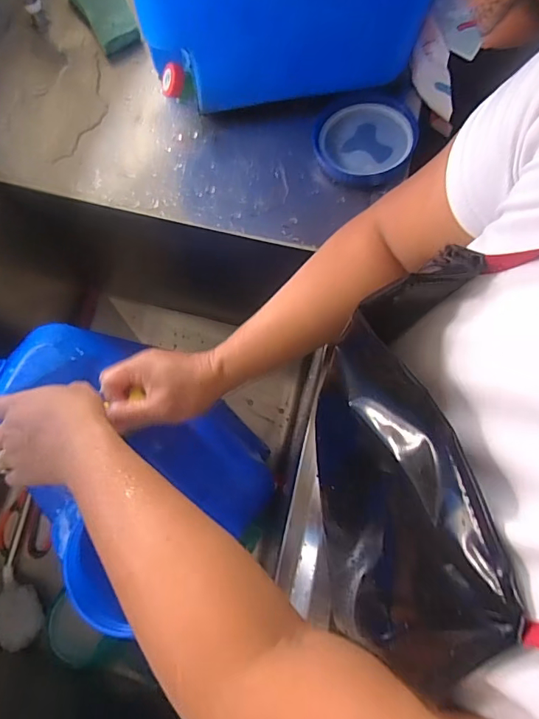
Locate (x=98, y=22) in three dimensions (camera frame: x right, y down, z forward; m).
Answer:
(-0.241, -0.475, 0.597)

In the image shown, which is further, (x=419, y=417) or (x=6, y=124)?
(x=6, y=124)

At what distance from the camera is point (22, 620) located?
2.433ft

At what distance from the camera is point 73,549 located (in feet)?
1.484

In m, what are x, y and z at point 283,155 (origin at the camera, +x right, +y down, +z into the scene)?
(0.017, -0.265, 0.582)

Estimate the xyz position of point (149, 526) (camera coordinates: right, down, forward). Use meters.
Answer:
(-0.076, 0.101, 0.303)

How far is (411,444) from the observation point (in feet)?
0.740

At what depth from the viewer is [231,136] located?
1.923 ft

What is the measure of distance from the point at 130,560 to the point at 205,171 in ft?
1.499

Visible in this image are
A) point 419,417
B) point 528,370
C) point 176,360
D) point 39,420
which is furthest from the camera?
point 176,360

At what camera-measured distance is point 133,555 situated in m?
0.294

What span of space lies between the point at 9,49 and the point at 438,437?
0.694 metres

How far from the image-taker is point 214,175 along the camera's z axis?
1.880ft

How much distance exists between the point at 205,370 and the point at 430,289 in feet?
0.814

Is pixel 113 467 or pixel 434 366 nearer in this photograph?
pixel 434 366

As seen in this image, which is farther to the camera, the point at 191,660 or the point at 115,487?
the point at 115,487

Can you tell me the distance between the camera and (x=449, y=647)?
7.96 inches

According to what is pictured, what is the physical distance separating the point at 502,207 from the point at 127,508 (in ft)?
0.932

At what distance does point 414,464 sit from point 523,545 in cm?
5.0

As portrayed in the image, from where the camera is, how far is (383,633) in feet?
0.815

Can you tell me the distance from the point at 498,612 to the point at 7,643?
804mm

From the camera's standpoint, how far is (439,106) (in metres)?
0.579

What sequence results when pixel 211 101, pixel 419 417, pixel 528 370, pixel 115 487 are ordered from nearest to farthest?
pixel 528 370, pixel 419 417, pixel 115 487, pixel 211 101
